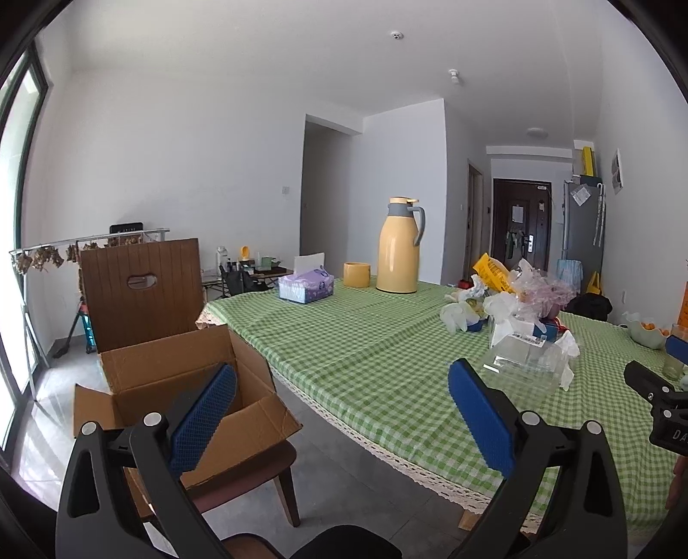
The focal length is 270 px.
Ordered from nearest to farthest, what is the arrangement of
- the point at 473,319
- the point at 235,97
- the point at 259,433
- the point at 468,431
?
the point at 468,431, the point at 259,433, the point at 473,319, the point at 235,97

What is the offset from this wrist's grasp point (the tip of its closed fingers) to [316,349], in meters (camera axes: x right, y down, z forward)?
(-0.041, 0.067, 0.307)

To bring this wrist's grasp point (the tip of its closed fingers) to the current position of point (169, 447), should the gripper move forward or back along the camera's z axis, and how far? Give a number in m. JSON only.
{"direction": "back", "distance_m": 0.070}

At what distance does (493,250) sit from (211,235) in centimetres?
471.6

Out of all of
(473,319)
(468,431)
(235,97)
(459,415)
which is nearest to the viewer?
(468,431)

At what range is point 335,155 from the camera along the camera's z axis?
397.4 centimetres

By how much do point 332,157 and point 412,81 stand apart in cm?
200.4

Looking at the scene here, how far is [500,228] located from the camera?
4.302 meters

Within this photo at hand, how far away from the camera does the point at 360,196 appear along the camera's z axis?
3.751 m

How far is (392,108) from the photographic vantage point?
3.071 metres

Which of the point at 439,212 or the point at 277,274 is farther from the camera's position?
the point at 439,212

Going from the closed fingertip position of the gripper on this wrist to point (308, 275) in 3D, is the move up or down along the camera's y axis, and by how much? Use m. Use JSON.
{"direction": "up", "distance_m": 0.070}

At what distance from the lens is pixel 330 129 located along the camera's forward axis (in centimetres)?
395.7

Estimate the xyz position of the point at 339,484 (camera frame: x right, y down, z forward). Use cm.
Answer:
(-0.6, 80.8, 87.6)

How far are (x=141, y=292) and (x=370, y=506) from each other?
3.572 feet

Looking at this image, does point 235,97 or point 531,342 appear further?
point 235,97

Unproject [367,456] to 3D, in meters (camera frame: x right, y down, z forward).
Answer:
(0.123, 0.771, 1.037)

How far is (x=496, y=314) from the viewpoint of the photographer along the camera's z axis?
0.387 m

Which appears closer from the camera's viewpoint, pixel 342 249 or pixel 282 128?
pixel 282 128

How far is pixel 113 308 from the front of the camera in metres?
0.535

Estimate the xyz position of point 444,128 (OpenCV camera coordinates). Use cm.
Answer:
(127.2, -197.2, 265.3)

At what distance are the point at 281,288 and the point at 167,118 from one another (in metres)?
2.458

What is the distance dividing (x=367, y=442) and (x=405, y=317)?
1.268ft

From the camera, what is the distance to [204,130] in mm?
2063

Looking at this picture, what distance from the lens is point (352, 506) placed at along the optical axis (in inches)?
30.20

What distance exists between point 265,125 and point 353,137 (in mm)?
1629

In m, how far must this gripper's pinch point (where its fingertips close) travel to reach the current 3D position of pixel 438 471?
0.180
